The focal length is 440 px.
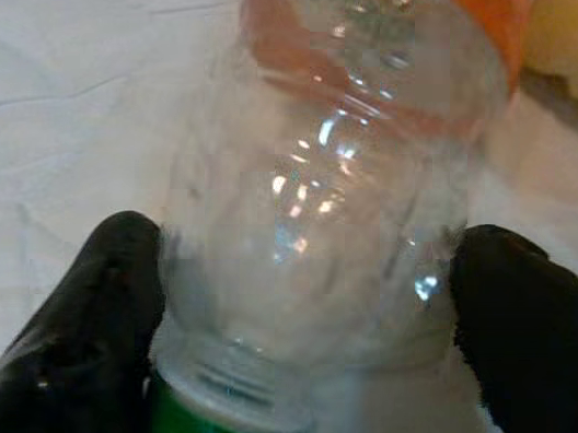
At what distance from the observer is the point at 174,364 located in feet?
0.25

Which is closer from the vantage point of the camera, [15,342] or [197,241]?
[15,342]

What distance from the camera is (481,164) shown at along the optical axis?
106 millimetres

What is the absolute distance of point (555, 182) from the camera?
0.11 meters

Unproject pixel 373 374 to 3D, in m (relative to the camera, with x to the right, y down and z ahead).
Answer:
(0.017, 0.032, 0.091)

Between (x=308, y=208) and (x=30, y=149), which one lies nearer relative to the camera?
(x=308, y=208)

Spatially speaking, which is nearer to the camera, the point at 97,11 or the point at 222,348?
the point at 222,348

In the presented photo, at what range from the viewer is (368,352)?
0.09m

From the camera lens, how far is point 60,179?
121mm

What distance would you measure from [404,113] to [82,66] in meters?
0.11

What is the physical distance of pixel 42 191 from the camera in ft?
0.39

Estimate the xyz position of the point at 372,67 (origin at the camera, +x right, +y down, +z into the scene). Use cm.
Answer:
(1.6, -2.8, 8.3)

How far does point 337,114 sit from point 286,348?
0.143 feet

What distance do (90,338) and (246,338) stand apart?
0.03m

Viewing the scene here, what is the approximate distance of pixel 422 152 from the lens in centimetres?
9.1

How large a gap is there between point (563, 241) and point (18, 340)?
0.352 ft

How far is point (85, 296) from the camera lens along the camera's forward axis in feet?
0.21
